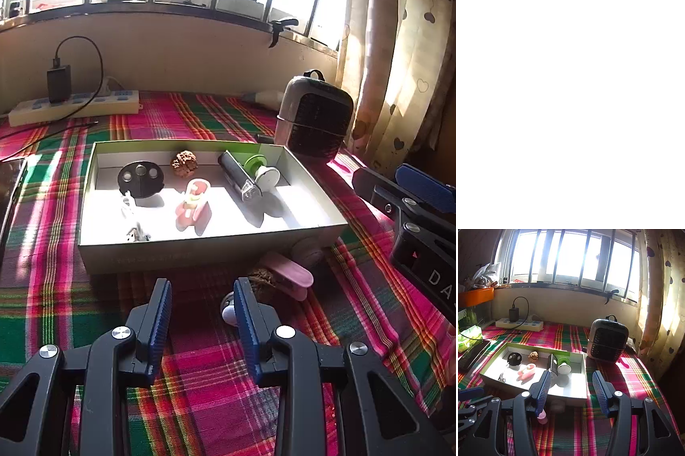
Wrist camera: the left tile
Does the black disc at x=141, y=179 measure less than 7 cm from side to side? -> yes
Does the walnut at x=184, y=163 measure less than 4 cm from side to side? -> yes
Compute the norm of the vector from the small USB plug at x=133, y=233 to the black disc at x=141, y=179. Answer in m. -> about 0.068 m
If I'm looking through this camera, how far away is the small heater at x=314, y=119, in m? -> about 0.311 m
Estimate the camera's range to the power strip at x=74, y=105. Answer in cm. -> about 35.5 cm
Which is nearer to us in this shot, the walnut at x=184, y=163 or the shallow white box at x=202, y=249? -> the shallow white box
